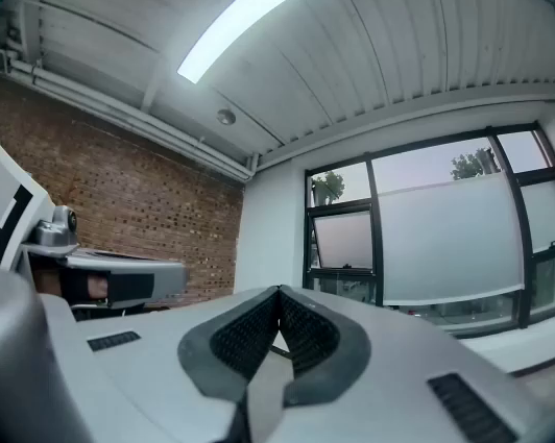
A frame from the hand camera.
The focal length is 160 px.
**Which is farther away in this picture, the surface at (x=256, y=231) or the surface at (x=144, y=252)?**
Given the surface at (x=256, y=231) and the surface at (x=144, y=252), the farther one from the lens is the surface at (x=256, y=231).

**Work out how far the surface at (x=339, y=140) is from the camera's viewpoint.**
The distance from the camera to the surface at (x=339, y=140) is 1.79 m.

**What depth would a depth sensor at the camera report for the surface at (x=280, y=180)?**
The camera sees the surface at (x=280, y=180) at a depth of 2.30 m.

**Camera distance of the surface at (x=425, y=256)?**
From where the picture was taken, the surface at (x=425, y=256) is about 1.25 m away.

